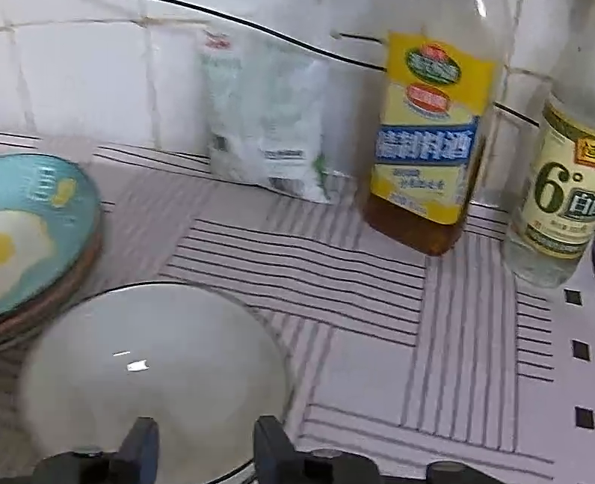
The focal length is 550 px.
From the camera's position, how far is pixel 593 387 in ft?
1.09

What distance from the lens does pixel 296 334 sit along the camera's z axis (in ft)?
1.14

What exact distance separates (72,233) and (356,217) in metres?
0.22

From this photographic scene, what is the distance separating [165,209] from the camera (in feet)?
1.45

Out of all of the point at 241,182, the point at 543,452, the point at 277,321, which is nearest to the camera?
the point at 543,452

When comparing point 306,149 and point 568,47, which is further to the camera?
point 306,149

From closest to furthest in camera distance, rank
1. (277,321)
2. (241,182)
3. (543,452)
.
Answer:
(543,452)
(277,321)
(241,182)

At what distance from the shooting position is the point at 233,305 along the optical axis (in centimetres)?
26.4

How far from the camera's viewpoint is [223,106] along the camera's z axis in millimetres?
418

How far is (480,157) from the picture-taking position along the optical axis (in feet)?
1.25

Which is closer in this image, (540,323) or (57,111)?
(540,323)

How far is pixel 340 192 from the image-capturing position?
1.544 feet

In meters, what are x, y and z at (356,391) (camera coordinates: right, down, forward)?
(0.036, 0.086, 0.320)

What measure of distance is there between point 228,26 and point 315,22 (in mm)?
69

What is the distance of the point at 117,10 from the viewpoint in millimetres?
436

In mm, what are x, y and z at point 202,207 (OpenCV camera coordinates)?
(-76, -28, 445)

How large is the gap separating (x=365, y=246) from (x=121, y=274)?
0.18 meters

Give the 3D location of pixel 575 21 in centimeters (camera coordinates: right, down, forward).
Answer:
(21.0, -16.6, 35.6)

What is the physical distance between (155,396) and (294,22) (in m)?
0.28

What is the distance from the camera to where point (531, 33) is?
37.3cm

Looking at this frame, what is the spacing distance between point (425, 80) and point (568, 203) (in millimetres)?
126

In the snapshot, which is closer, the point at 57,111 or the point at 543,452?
the point at 543,452

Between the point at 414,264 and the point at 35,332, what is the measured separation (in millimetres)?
269
